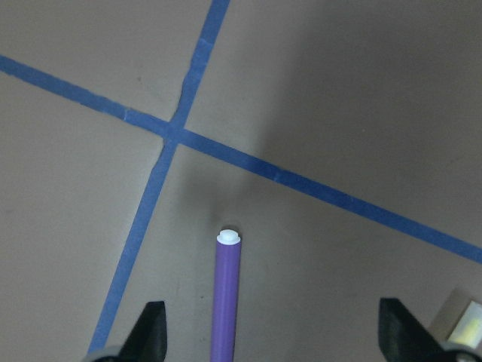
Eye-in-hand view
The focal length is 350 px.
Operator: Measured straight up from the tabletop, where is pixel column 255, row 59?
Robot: It's 0.0 cm up.
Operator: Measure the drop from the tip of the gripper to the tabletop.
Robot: I'd estimate 7.4 cm.
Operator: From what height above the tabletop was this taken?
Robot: It's 22.0 cm up.
